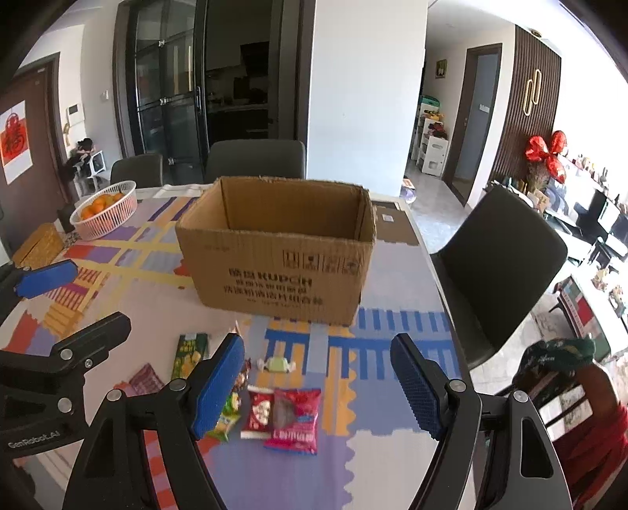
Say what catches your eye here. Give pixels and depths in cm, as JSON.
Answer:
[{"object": "open cardboard box", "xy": [278, 254], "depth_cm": 25.6}, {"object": "purple striped bar", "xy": [143, 378], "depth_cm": 24.3}, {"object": "green chip packet", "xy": [191, 352], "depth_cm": 27.3}, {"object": "pale wrapped candy", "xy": [277, 365], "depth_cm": 28.4}]

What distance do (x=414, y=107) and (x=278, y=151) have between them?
0.901m

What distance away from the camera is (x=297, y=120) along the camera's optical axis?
3.952ft

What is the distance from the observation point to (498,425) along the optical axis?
0.173 feet

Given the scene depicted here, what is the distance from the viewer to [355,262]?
25.2 centimetres

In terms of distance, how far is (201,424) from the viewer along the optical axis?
0.198ft

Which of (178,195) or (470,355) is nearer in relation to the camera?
(470,355)

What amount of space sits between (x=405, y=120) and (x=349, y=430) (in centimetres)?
144.2

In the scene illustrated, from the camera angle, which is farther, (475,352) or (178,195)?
(178,195)

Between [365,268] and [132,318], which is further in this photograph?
[132,318]

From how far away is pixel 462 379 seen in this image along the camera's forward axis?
0.275 m

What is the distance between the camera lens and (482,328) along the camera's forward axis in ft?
1.966

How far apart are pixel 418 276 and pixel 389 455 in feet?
1.045

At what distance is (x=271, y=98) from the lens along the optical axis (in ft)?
4.332

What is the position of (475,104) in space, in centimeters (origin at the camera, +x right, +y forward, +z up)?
(218.1, 220.1, 229.4)

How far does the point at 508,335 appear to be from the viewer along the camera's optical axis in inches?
19.83

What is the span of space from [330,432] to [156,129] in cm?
213.6

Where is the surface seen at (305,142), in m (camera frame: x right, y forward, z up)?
(-0.075, 1.284, 0.752)
